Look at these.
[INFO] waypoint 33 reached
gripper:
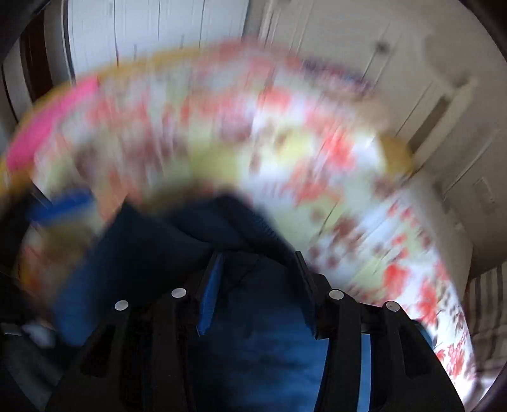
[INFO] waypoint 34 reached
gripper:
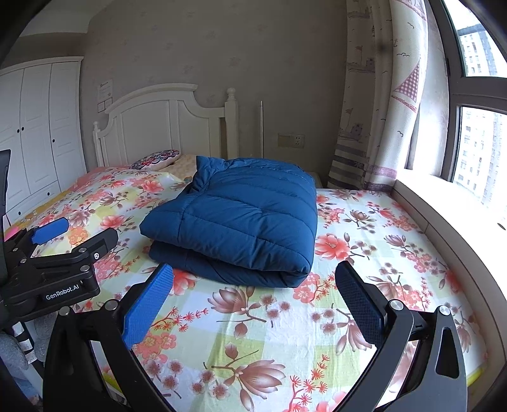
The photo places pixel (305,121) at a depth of 1101 mm.
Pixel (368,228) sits 361 mm from the camera.
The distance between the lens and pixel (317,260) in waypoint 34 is 278 mm.
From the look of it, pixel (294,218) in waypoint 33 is 241 mm from the camera.
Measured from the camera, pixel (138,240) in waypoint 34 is 329 mm away.
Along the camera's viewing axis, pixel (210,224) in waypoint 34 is 213 mm out.
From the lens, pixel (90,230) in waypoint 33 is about 163 mm away.
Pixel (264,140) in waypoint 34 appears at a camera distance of 1200 mm.
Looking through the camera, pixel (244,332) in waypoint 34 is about 177 mm away.
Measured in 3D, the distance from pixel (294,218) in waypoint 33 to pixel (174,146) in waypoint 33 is 175 mm.
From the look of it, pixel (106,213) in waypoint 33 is 173 mm from the camera.
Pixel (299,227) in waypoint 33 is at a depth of 236 mm.
